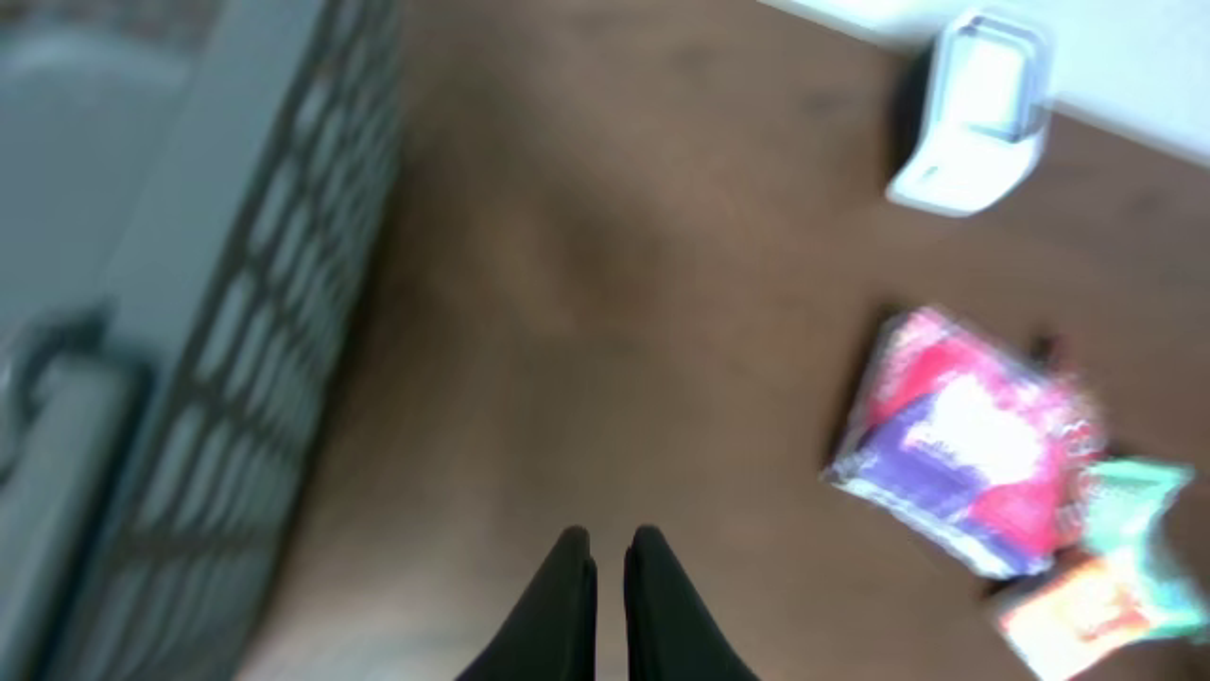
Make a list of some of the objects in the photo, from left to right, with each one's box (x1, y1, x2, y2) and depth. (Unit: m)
1. pink and purple packet: [826, 308, 1104, 579], 0.369 m
2. white plastic container: [887, 11, 1051, 218], 0.445 m

